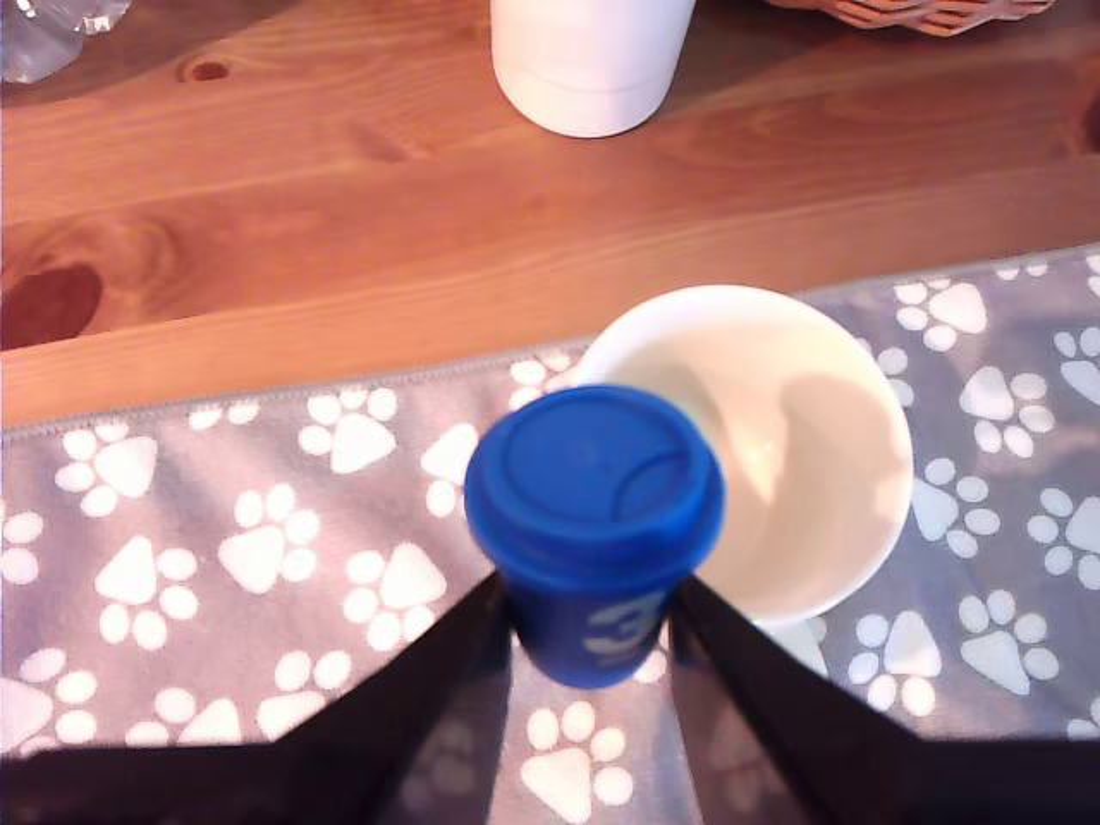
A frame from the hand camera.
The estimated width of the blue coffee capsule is 29 millimetres.
